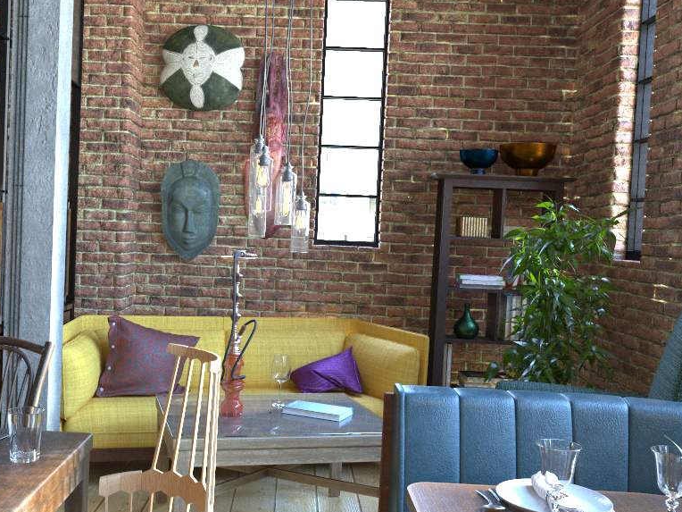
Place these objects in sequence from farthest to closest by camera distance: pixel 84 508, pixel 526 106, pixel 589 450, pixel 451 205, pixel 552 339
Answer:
pixel 526 106 > pixel 451 205 > pixel 552 339 > pixel 589 450 > pixel 84 508

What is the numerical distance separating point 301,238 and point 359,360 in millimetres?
1388

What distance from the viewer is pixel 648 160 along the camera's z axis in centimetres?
393

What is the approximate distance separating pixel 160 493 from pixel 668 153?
2.80m

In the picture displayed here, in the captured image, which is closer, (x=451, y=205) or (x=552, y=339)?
(x=552, y=339)

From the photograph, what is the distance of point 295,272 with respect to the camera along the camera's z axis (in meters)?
4.96

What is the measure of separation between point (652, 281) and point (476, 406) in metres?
1.74

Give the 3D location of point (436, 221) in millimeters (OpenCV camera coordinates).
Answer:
(580, -213, 4883)

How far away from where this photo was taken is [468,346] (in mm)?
5035

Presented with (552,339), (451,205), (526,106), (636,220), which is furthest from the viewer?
(526,106)

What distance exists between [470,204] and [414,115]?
655mm

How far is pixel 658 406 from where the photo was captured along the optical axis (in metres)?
2.48

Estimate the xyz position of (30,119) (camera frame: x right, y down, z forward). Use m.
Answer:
(-1.36, -0.60, 3.35)

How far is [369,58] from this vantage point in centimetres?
507

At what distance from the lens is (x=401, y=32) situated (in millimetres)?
4953

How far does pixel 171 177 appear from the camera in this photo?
4811 mm

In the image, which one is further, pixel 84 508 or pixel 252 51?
pixel 252 51

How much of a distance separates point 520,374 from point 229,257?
156cm

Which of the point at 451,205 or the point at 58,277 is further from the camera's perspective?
the point at 451,205

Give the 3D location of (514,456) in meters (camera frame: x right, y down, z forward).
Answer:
(0.52, 0.60, 2.43)

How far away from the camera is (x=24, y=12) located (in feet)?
10.9

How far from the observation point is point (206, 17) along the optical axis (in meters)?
4.87

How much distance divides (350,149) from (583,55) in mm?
1494
